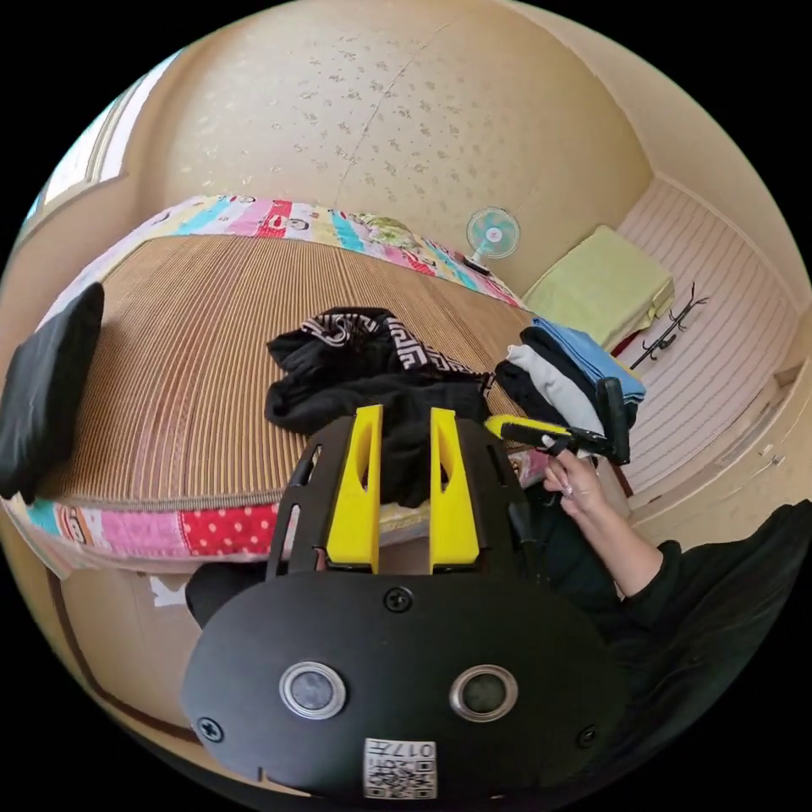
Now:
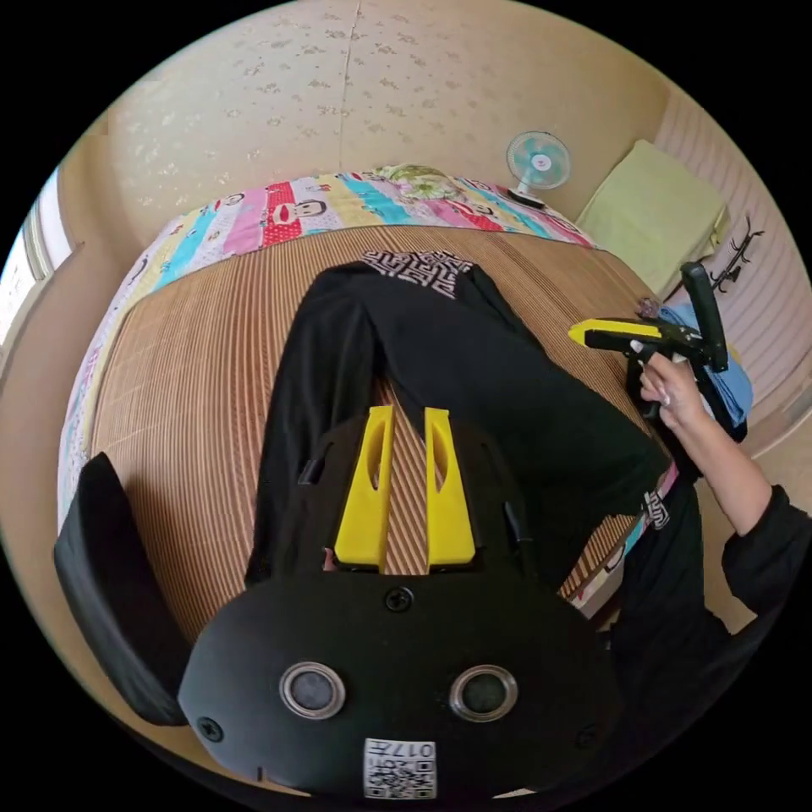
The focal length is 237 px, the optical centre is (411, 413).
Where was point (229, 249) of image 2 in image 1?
[231, 229]
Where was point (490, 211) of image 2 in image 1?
[433, 263]
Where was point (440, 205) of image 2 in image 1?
[393, 249]
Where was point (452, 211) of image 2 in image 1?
[401, 255]
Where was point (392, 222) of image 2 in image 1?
[348, 247]
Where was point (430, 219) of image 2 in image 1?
[378, 254]
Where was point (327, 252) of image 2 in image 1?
[293, 251]
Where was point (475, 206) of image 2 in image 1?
[423, 258]
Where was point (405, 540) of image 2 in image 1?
[258, 378]
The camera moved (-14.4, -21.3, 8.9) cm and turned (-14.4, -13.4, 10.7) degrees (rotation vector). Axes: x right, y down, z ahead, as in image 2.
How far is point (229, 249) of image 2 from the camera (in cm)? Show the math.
Match in image 1: (231, 229)
Lens distortion: too large to triangulate
Depth by eye ≈ 40.7 cm
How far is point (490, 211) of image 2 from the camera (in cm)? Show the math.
Match in image 1: (433, 263)
Lens distortion: too large to triangulate
Depth by eye ≈ 70.8 cm
